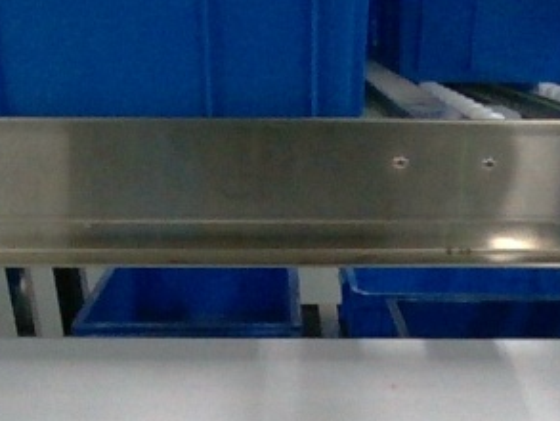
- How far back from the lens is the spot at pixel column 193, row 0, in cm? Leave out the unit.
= 49.2
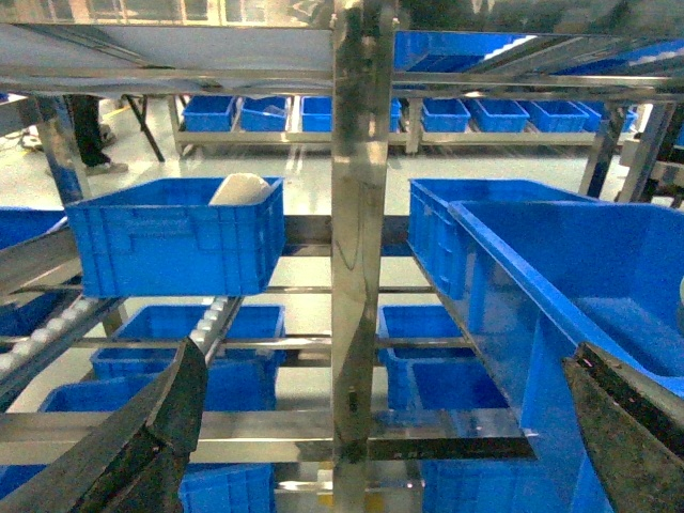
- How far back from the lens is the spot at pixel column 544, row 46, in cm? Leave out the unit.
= 41.9
